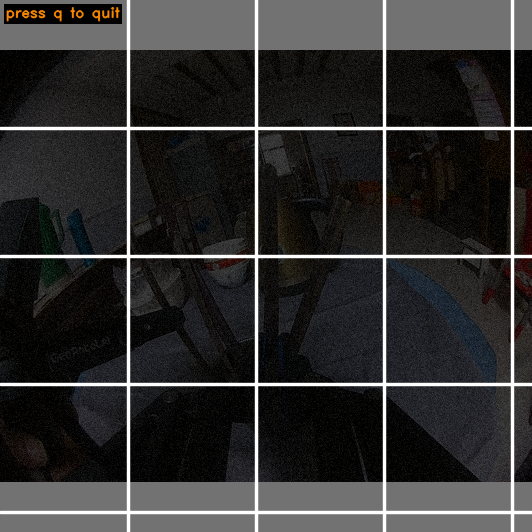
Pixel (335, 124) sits 125.9 inches from the camera.
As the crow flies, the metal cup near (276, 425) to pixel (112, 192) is 88.5 inches.
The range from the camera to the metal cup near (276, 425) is 6.4 inches.
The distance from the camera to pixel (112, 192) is 55.8 inches.
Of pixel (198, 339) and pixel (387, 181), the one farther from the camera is pixel (387, 181).
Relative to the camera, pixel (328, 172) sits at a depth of 147.2 inches.
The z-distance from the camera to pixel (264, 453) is 6.6 inches.
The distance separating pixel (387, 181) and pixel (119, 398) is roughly 197.2 inches.
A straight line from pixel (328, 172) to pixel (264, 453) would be 179.9 inches long.
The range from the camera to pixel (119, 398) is 10.5 inches.
